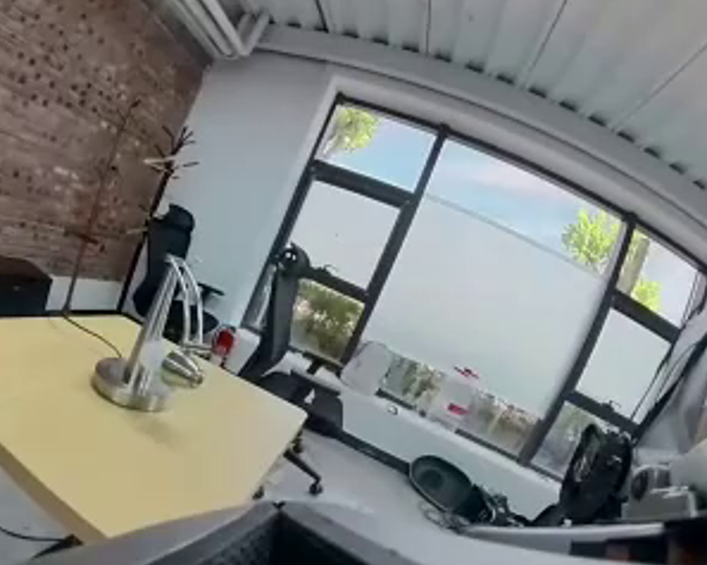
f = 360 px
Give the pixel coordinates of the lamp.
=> (148,346)
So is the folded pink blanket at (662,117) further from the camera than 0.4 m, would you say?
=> I can't tell, because I don't see any folded pink blanket.
